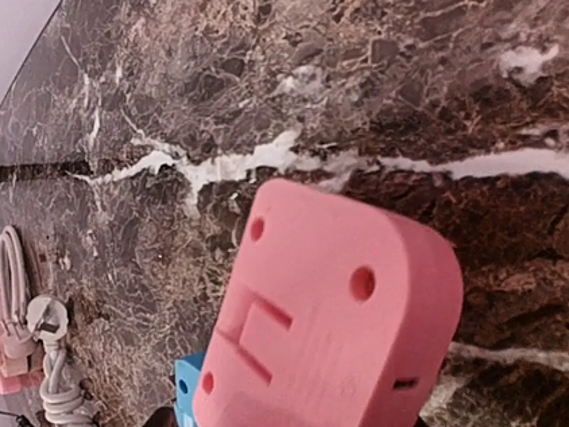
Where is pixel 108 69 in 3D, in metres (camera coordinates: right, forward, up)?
(-0.088, 0.211, 0.071)

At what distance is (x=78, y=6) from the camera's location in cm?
23.8

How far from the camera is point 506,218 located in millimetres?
89

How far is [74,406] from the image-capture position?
11.48 inches

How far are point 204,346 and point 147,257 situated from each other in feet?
0.164

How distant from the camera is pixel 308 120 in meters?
0.125

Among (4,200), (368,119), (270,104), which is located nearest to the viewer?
(368,119)

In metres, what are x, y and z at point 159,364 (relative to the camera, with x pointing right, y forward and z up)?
(-0.059, 0.206, -0.072)

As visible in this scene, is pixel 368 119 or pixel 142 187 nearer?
pixel 368 119

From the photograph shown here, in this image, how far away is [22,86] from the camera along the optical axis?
1.121 ft

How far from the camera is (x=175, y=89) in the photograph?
0.169 metres

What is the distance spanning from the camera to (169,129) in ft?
0.574

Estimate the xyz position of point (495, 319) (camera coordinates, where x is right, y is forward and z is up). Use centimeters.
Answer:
(4.6, 9.3, -2.4)

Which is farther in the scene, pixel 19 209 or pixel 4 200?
pixel 4 200

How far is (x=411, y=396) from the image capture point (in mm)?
70

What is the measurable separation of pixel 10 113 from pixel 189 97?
0.322 meters

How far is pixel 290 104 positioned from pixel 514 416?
0.331 ft

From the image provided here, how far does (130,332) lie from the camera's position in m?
0.225

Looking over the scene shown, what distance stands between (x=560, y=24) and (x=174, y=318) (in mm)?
173

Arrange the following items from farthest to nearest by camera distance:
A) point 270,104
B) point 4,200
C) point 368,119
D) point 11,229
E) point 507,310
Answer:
point 4,200 → point 11,229 → point 270,104 → point 368,119 → point 507,310

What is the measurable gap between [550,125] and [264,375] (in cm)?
7.5

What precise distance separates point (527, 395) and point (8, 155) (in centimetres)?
45.7

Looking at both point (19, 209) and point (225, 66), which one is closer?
point (225, 66)
